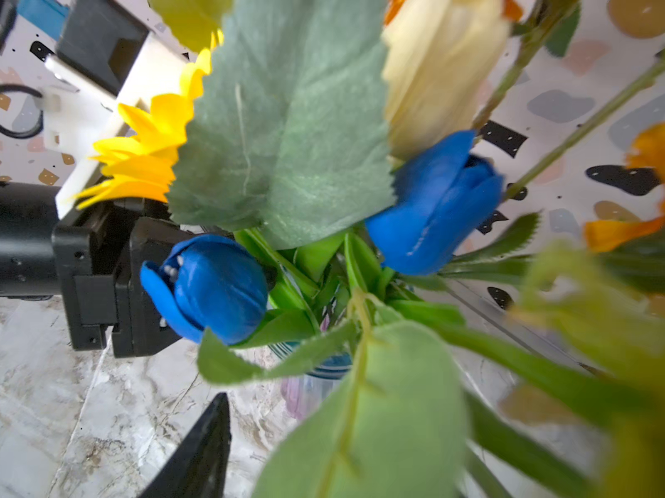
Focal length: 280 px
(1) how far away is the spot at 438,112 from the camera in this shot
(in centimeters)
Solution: About 8.2 cm.
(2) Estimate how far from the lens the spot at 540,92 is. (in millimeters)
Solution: The depth is 284 mm.
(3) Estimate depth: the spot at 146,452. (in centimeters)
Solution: Roughly 29.2 cm.
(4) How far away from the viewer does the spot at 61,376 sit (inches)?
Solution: It's about 13.0 in away.
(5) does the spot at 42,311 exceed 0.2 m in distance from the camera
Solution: yes
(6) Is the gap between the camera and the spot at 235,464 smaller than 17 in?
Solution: yes
